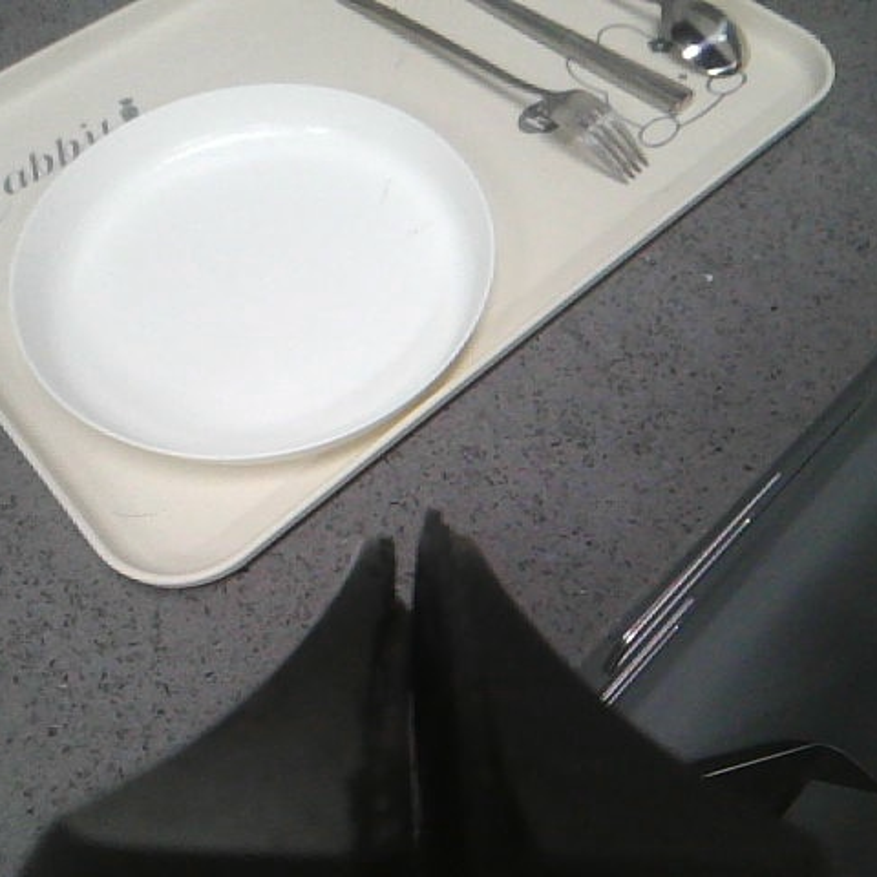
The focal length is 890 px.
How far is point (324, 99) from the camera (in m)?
0.393
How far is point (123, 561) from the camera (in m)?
0.293
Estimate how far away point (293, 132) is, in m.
0.398
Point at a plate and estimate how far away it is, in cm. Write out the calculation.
Pixel: (256, 269)
Endpoints: (12, 313), (492, 233)
Size in pixels = √((492 − 12)² + (313 − 233)²) = 487 px
Physical size ≈ 18.3 cm
Depth = focal length × physical size / size in pixels = 890 × 18.3 / 487 = 33.4 cm
